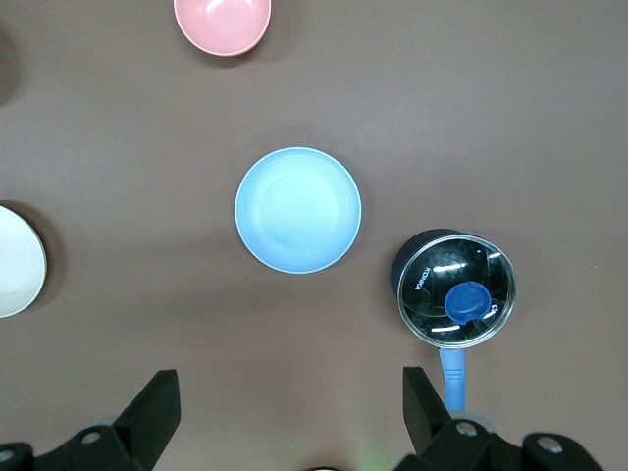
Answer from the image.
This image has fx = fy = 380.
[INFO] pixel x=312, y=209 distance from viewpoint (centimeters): 62.5
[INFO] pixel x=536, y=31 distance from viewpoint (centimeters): 57.1
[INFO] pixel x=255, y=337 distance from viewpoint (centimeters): 66.4
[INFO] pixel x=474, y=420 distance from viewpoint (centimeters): 10.6
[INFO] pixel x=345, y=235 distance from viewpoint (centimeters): 62.2
